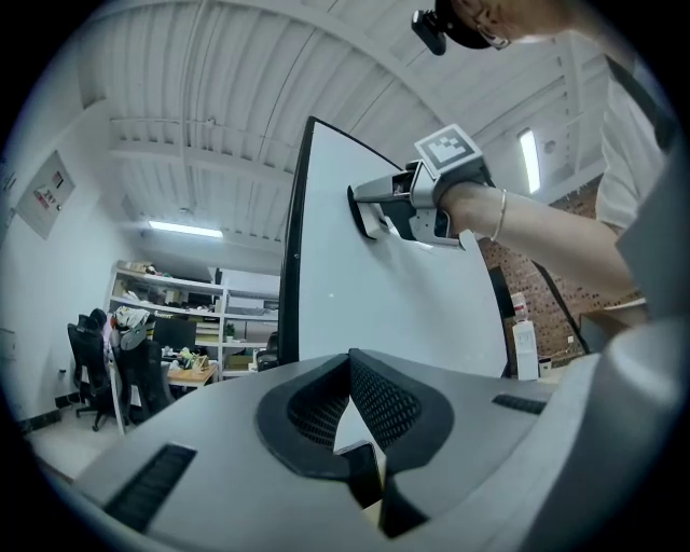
Input: Would you say the point at <289, 167> lies more than 1 m from where the camera is?
A) No
B) Yes
Output: B)
Input: Report the depth value at the point at <238, 362>.
A) 3.974 m
B) 1.961 m
C) 8.053 m
Output: B)
Input: Can you tell if the point at <266, 210> is closer to the camera than the point at <312, 398>?
A) No
B) Yes
Output: A)
Input: Give me the depth of the point at <416, 386>.
A) 0.039 m
B) 0.062 m
C) 0.025 m
Output: B)
